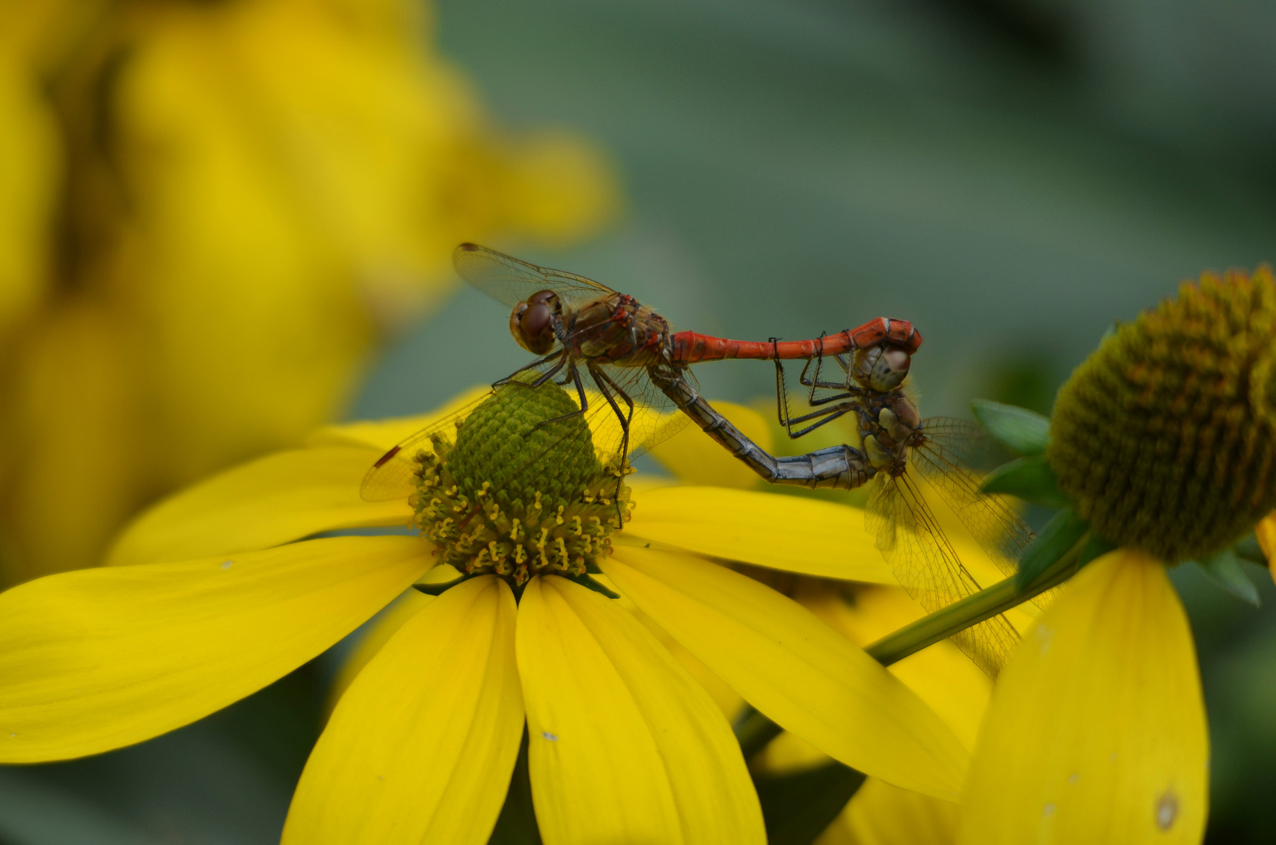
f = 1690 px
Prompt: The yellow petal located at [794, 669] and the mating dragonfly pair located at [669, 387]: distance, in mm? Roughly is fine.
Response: approximately 45mm

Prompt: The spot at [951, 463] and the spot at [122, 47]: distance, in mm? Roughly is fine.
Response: approximately 137mm

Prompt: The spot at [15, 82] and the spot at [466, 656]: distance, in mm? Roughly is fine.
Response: approximately 117mm

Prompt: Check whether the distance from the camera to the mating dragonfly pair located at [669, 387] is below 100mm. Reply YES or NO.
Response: NO

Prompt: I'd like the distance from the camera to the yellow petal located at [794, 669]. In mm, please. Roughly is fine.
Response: approximately 152mm

